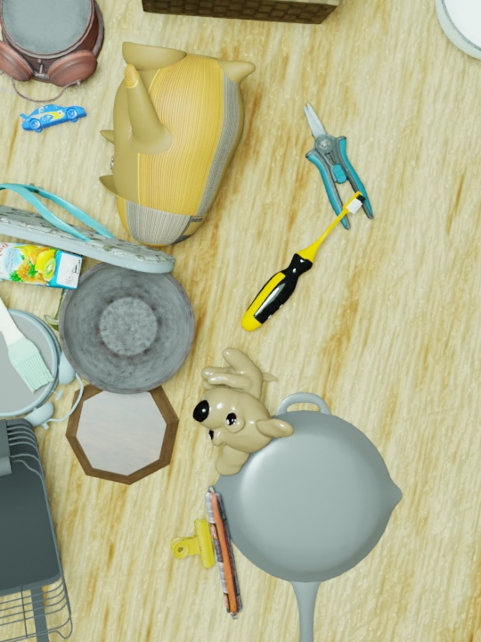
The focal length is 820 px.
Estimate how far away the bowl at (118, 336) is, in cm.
90.2
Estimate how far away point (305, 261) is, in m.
0.895
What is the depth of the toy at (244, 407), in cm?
88.4
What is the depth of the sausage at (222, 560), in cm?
91.5
